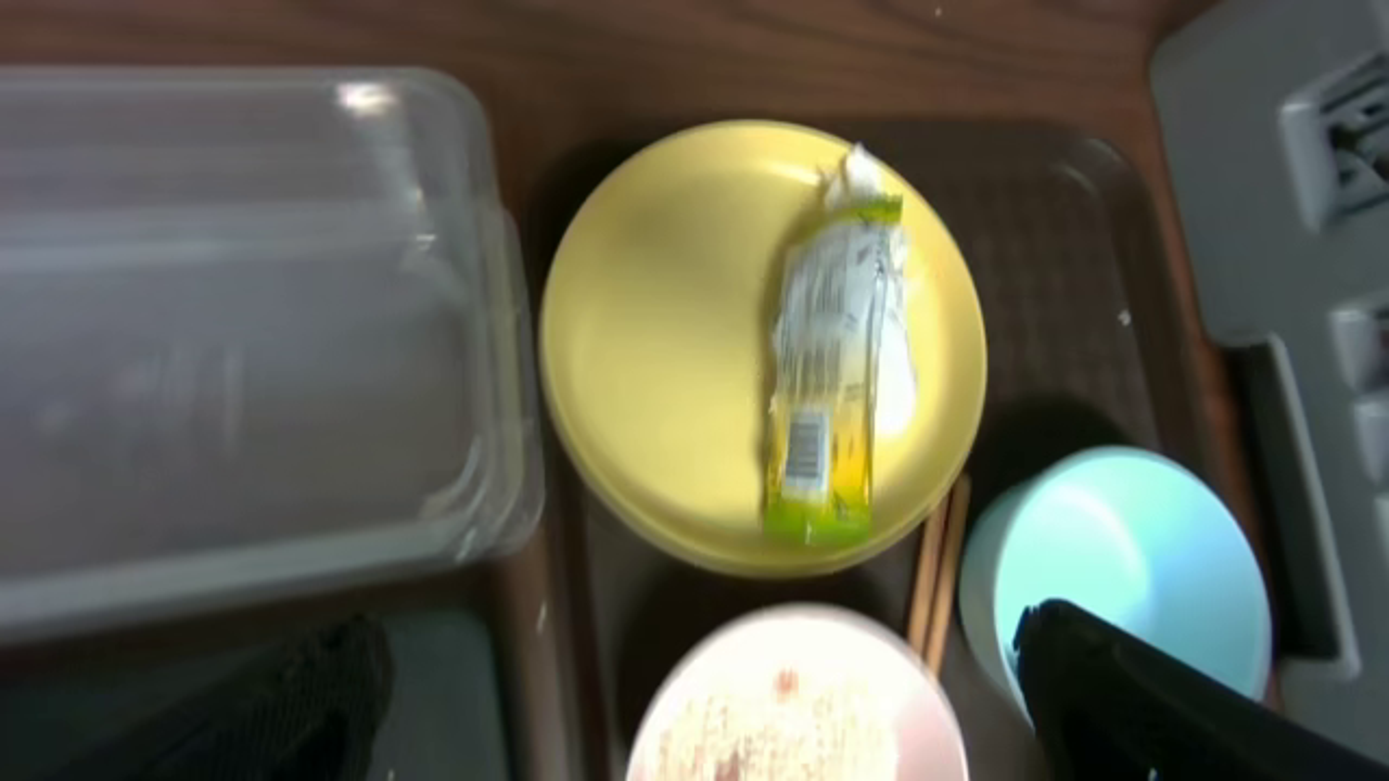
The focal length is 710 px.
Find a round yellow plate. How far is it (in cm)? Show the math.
Location: (663, 289)
Opposite edges: (762, 122), (762, 575)
Size in pixels = 575 − 122 = 453 px
True size ≈ 18.8 cm
Depth = focal length × true size ÷ size in pixels = 710 × 18.8 ÷ 453 = 29.5 cm
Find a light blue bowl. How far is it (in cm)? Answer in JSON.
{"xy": [1112, 534], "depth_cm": 31.5}
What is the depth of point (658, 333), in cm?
29.6
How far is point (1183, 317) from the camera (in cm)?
34.7
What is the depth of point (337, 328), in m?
0.270
